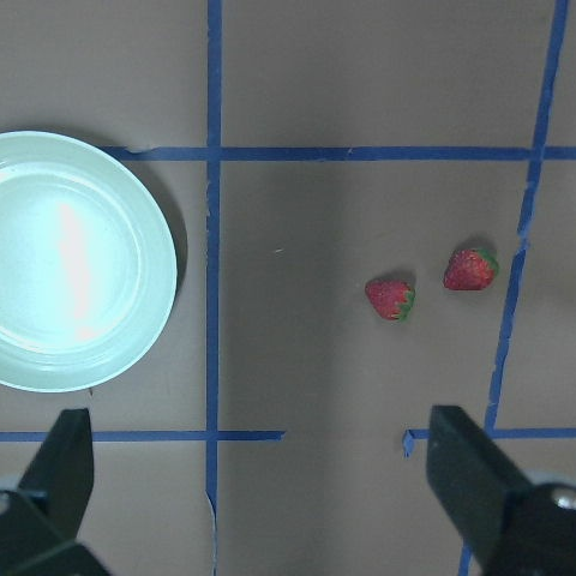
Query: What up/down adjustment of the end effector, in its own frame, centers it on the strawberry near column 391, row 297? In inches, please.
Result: The gripper should go 0.9 inches down.
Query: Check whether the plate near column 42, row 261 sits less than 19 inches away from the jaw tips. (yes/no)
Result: Yes
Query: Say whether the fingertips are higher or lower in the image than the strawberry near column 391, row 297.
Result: The fingertips are lower in the image.
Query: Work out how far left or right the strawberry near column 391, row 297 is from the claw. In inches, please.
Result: Approximately 4.4 inches right.
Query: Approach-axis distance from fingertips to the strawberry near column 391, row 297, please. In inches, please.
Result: Roughly 10.4 inches.
